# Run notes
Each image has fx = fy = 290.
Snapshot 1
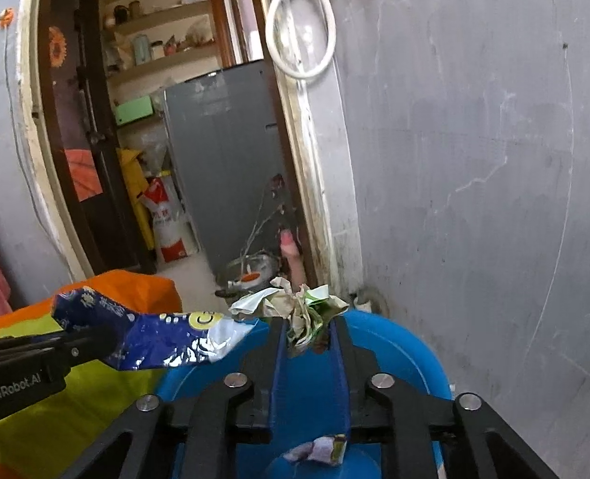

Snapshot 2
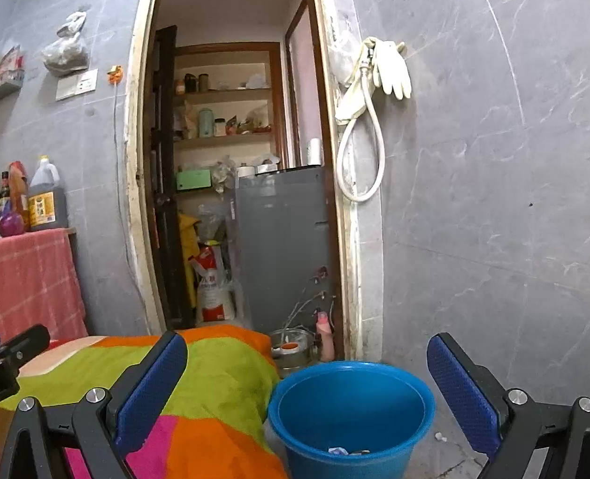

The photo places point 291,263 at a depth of one hundred thirty-four centimetres.
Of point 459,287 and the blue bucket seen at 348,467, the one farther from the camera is point 459,287.
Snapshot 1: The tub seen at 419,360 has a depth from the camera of twenty-three centimetres.
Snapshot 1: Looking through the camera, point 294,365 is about thirty-four centimetres away.
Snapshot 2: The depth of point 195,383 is thirty-two centimetres.
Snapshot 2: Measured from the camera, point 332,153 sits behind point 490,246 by forty-five centimetres.
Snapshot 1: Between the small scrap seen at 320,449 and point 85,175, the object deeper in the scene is point 85,175.
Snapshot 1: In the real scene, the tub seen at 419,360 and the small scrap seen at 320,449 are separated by twenty-five centimetres, point to point.
